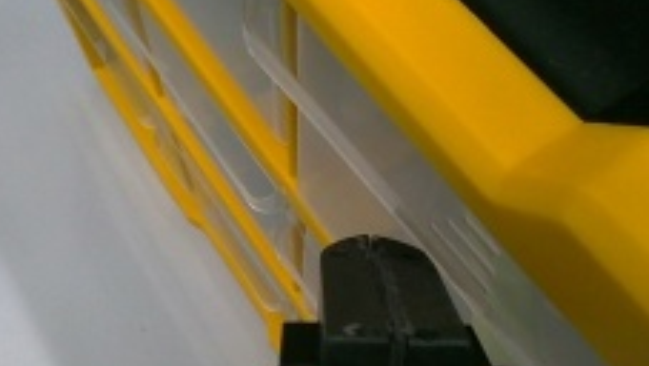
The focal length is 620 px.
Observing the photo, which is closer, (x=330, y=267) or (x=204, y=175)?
(x=330, y=267)

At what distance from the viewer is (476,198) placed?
80mm

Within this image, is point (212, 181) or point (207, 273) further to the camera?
point (207, 273)

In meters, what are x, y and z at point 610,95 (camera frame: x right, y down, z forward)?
(0.037, -0.011, 0.082)

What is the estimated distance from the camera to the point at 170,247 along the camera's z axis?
40.2 centimetres

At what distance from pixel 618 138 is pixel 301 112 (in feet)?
0.279

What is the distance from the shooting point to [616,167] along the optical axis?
68 mm

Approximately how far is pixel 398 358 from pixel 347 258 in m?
0.039

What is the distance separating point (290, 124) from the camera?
0.543ft

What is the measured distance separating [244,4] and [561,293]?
0.347 feet

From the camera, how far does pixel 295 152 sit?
171 mm

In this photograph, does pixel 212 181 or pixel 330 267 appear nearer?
pixel 330 267

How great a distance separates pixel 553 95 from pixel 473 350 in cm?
3.4

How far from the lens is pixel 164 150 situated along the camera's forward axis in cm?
37.0

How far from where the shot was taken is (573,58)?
85 millimetres

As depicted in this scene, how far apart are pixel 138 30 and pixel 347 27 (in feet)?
0.670

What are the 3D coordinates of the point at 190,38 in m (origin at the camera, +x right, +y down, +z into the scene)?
(-0.044, -0.046, 0.205)

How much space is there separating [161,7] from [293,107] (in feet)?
0.274

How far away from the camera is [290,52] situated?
5.51 inches

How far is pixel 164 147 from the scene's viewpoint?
1.198 feet

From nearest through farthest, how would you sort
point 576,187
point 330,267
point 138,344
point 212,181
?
point 576,187 → point 330,267 → point 212,181 → point 138,344

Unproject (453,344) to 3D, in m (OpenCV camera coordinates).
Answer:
(0.017, 0.021, 0.080)

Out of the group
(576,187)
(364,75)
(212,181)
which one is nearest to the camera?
(576,187)
